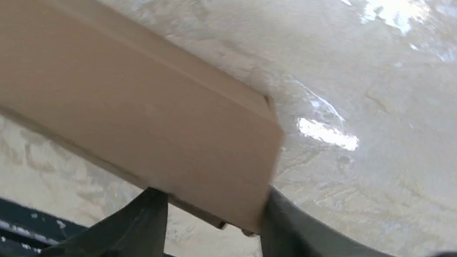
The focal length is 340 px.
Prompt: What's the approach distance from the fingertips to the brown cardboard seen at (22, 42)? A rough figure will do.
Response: around 0.03 m

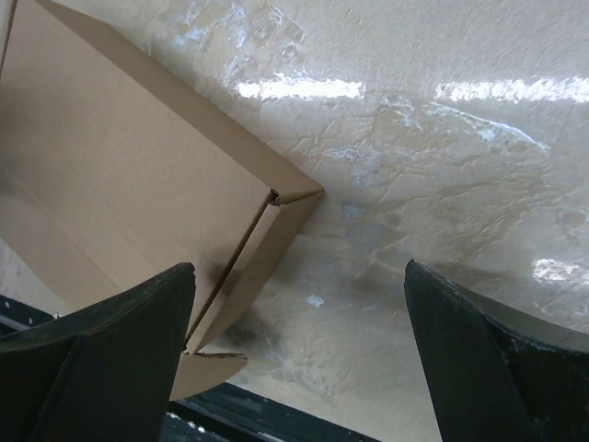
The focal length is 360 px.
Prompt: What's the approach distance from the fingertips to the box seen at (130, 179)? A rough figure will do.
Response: around 0.04 m

